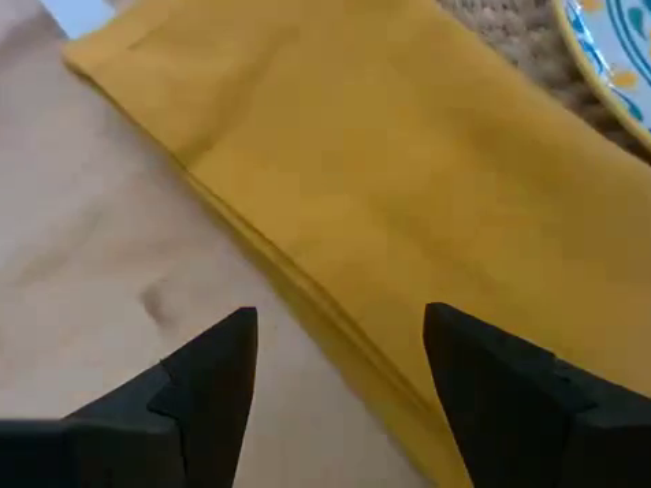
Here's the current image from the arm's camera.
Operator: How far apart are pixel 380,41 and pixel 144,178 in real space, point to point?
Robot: 10.2 centimeters
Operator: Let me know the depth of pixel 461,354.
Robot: 8.7 centimeters
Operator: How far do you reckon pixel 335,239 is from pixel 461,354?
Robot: 6.3 centimeters
